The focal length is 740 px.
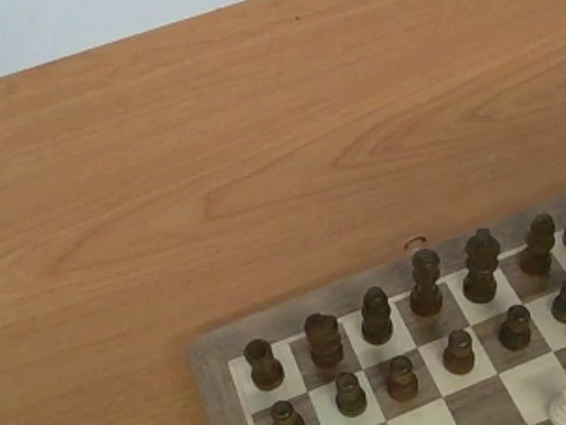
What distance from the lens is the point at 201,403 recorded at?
404 millimetres

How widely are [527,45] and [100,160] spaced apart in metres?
0.319

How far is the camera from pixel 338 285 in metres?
0.408

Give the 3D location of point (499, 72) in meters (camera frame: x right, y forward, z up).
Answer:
(0.154, 0.516, 0.100)

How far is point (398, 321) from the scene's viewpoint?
38.8cm

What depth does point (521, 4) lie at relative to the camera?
55.3 centimetres

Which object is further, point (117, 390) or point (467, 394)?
point (117, 390)

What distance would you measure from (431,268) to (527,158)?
150mm

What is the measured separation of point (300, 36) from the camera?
57.0cm

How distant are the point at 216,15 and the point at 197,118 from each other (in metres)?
0.115

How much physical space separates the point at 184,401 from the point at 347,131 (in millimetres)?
212

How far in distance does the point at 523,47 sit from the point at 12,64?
39.7 cm

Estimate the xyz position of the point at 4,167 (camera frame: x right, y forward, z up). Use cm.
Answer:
(-20.1, 53.6, 3.2)

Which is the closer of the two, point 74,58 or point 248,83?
point 248,83

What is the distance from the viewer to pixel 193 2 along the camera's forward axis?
1.955ft

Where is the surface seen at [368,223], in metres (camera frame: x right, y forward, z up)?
(0.053, 0.456, -0.007)

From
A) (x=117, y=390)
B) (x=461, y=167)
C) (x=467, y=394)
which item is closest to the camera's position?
(x=467, y=394)

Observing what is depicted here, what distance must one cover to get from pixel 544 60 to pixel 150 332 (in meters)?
0.329

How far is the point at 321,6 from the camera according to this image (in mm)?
588

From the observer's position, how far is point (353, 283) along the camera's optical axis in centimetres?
40.7

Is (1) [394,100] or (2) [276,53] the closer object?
(1) [394,100]

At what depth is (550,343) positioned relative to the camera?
366 mm

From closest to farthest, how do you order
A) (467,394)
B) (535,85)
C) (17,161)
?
1. (467,394)
2. (535,85)
3. (17,161)
